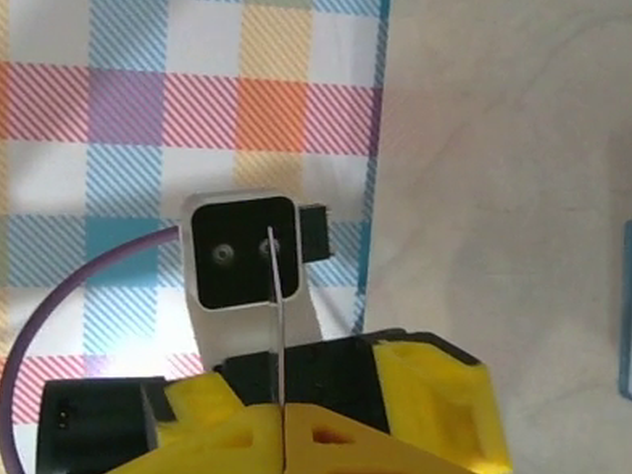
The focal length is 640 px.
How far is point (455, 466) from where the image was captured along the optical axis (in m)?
0.07

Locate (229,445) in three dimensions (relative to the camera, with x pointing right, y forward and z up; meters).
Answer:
(-0.011, 0.080, -0.026)

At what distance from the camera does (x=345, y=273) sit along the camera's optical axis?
0.85m

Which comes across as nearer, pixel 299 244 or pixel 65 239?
pixel 299 244

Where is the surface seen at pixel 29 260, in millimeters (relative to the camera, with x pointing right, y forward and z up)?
(-337, 727, -28)

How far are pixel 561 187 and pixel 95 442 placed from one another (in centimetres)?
33.8

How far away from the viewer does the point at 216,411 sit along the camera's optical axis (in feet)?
0.61

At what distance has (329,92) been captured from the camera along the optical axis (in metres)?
0.79

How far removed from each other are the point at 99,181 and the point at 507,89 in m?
0.47

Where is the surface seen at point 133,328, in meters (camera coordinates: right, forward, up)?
(-0.227, 0.779, -0.113)

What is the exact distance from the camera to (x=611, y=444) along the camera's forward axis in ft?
1.32

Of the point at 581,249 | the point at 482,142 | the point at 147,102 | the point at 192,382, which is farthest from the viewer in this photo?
the point at 147,102

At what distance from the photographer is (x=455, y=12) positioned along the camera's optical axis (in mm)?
583

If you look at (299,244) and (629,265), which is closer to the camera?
(299,244)

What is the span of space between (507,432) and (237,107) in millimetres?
468

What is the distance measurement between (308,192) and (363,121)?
0.377 feet

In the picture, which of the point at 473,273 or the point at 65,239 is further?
the point at 65,239

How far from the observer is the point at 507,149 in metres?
0.51

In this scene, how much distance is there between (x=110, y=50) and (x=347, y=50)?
0.29 m

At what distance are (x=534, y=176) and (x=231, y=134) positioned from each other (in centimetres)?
40.2

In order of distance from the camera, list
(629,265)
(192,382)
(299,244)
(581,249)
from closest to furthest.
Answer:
(192,382) → (299,244) → (629,265) → (581,249)

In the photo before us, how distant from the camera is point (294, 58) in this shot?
770 millimetres

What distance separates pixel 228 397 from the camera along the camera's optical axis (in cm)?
19.7
